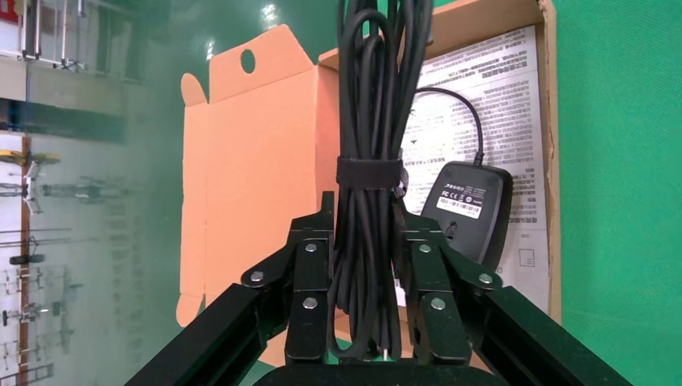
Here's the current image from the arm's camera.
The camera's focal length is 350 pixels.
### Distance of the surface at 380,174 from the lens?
13.3cm

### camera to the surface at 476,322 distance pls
10.5cm

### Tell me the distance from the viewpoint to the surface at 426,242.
12.4cm

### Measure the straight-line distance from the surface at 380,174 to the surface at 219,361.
8.2cm

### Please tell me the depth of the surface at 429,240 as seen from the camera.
12.6cm

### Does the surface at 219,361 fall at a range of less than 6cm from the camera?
no

